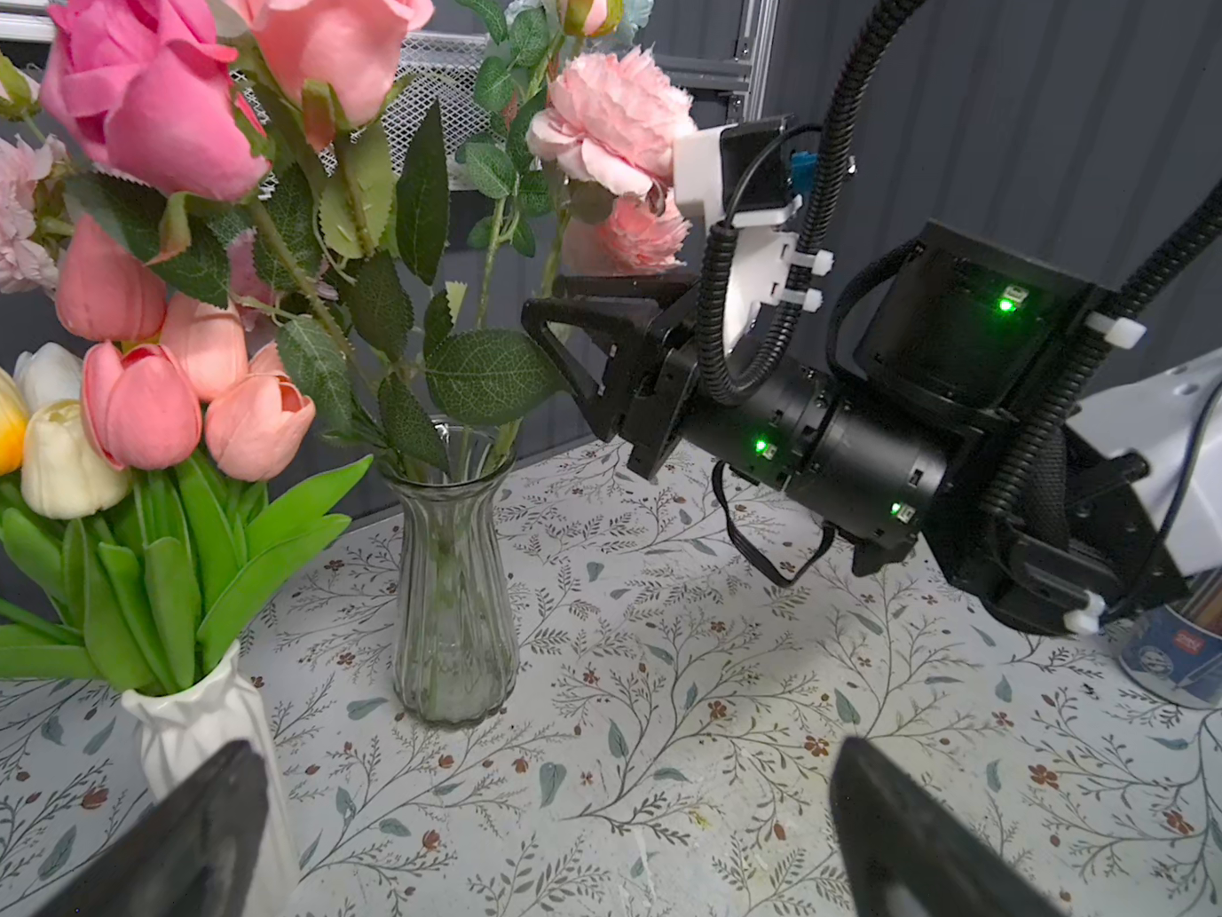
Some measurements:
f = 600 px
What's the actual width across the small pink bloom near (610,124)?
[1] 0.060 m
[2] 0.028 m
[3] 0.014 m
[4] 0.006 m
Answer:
[1] 0.060 m
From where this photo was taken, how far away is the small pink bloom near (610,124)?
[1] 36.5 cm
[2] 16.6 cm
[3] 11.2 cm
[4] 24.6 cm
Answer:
[4] 24.6 cm
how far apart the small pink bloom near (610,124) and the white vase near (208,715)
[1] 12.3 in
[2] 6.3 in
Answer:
[1] 12.3 in
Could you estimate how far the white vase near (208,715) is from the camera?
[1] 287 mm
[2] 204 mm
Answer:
[1] 287 mm
